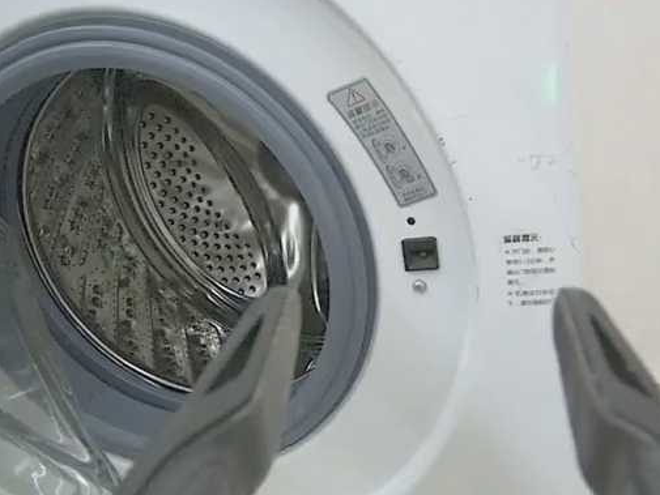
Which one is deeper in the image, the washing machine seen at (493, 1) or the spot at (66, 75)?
the spot at (66, 75)
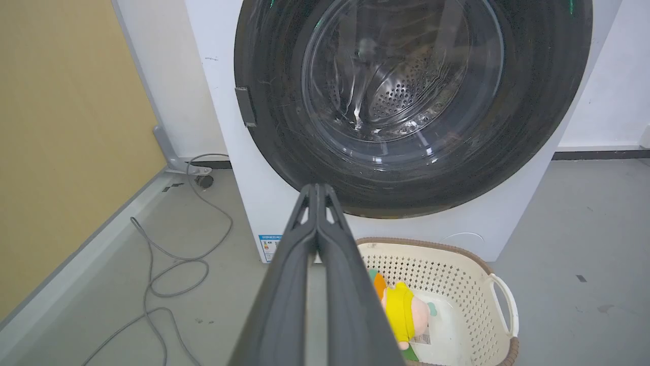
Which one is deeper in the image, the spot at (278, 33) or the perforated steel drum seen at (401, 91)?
the perforated steel drum seen at (401, 91)
